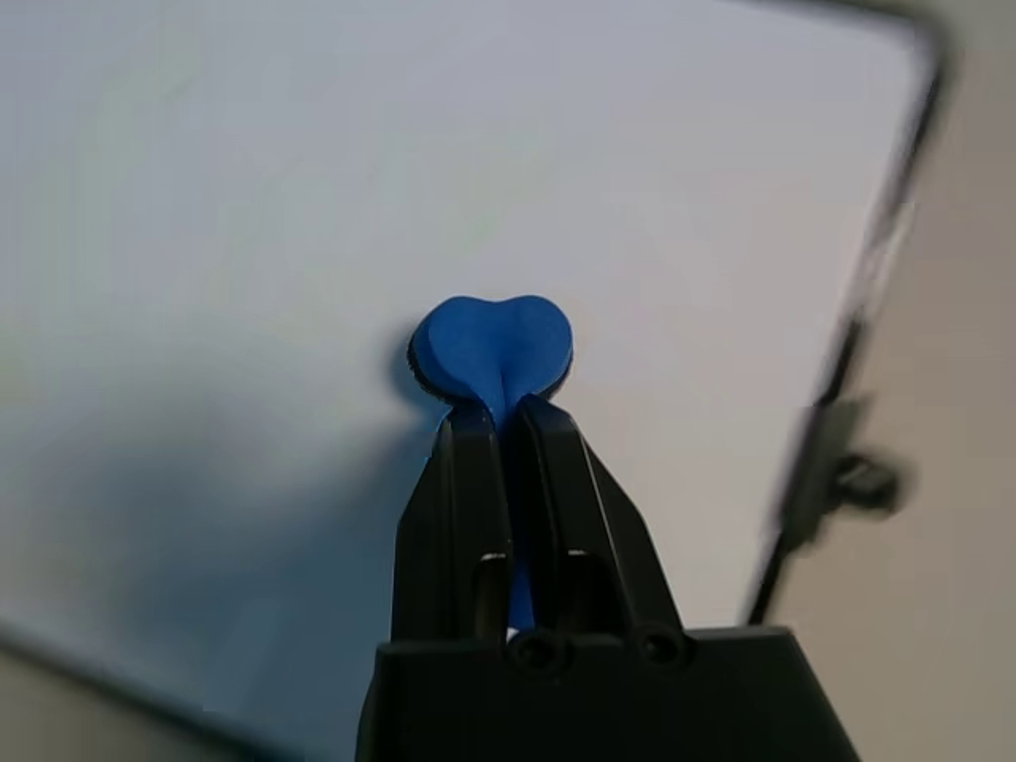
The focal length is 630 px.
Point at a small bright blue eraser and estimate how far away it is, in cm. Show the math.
Location: (489, 350)
Edge pixels: (431, 311), (557, 386)
Size in the image = √((557 - 431)² + (386 - 311)²) = 147 px
Actual size ≈ 3.2 cm
Distance from the camera = focal length × actual size / size in the image = 630 × 3.2 / 147 = 13.7 cm
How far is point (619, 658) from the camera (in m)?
0.067
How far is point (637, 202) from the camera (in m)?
0.192
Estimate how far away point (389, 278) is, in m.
0.185
